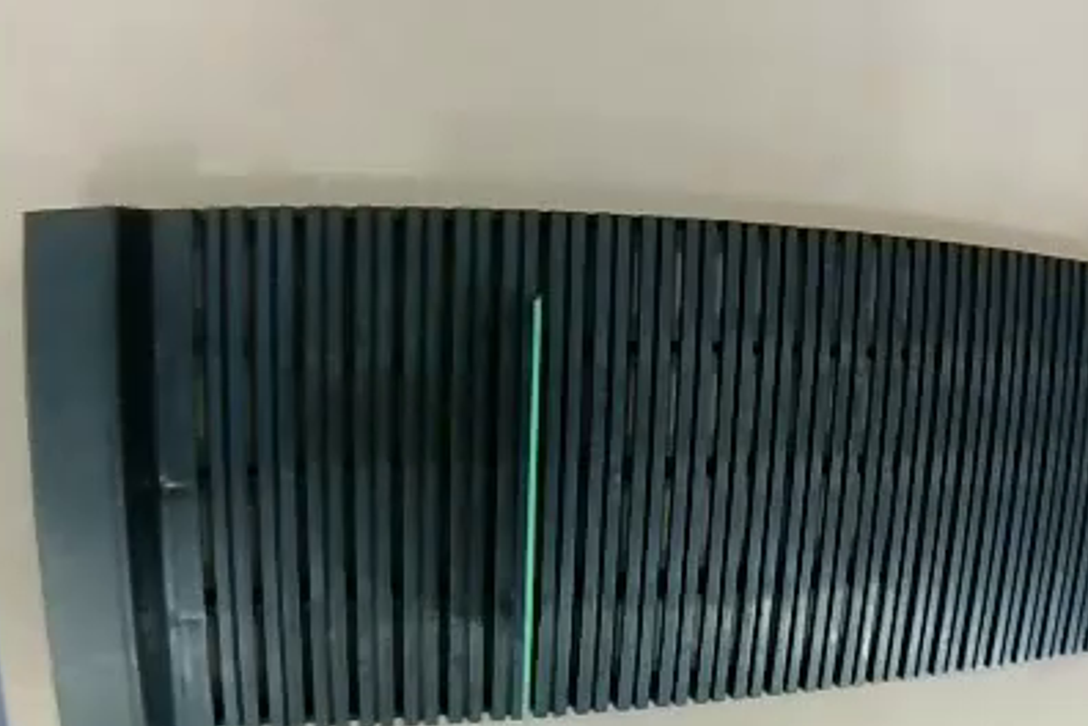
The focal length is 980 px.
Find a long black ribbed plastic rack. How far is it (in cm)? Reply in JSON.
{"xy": [380, 468], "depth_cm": 31.8}
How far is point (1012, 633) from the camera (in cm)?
39.3
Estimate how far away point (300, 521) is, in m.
0.319
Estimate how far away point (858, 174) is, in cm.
35.4
